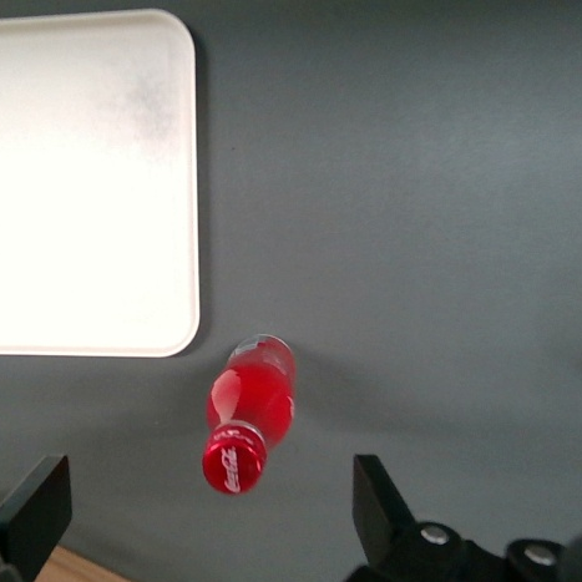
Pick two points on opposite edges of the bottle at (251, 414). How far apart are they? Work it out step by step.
Actual span: about 5.0 cm
Endpoints: (206, 411), (292, 417)
Span in the image = sqrt((292 - 206)^2 + (417 - 411)^2) = 86 px
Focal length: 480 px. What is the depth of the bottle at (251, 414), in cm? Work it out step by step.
Distance from the camera = focal length * actual span / span in the image = 480 * 5.0 / 86 = 27.9 cm
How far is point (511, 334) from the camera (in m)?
0.369
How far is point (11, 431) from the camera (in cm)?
41.9
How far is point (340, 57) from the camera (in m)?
0.361
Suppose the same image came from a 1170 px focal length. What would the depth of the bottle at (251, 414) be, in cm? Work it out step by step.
Distance from the camera = focal length * actual span / span in the image = 1170 * 5.0 / 86 = 68.0 cm
